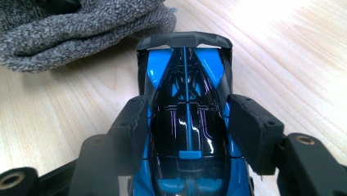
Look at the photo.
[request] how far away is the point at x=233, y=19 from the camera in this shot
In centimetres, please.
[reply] 18.7 cm
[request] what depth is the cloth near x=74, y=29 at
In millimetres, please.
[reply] 125 mm
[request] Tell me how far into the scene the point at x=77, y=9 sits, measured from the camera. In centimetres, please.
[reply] 13.4 cm
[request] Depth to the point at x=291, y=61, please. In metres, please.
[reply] 0.160 m
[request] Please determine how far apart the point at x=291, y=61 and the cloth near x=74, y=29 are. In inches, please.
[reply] 7.1 in
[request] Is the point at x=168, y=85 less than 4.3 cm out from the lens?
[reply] no
